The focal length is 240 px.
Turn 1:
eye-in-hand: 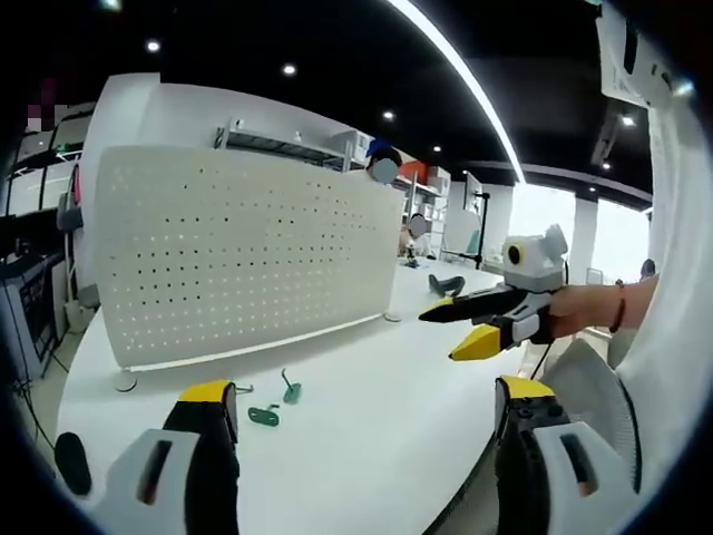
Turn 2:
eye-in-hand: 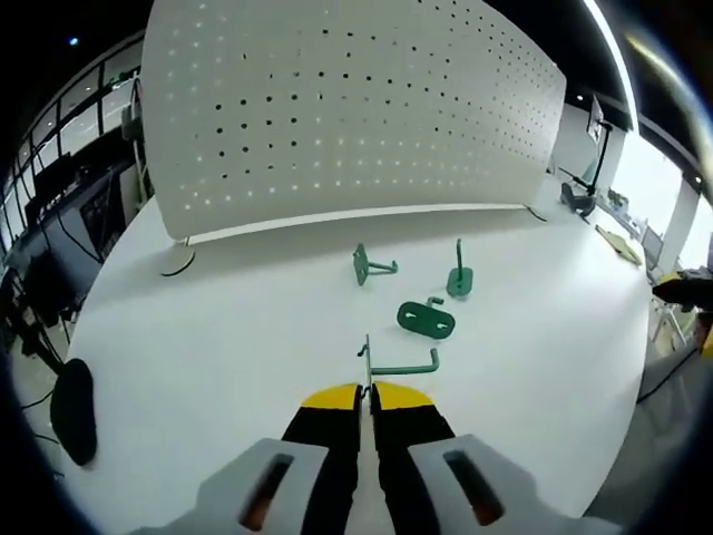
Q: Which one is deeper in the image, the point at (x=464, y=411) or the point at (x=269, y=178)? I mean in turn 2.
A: The point at (x=269, y=178) is deeper.
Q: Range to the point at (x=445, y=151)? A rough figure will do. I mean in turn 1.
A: Its depth is about 4393 mm.
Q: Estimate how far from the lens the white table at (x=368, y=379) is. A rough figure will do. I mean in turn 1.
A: It's 396 mm away.
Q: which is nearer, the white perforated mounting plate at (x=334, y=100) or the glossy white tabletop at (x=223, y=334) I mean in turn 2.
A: The glossy white tabletop is closest.
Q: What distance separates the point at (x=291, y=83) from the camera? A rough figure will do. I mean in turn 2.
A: Somewhere near 168 mm.
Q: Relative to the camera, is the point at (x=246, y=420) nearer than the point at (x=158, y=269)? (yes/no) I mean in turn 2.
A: yes
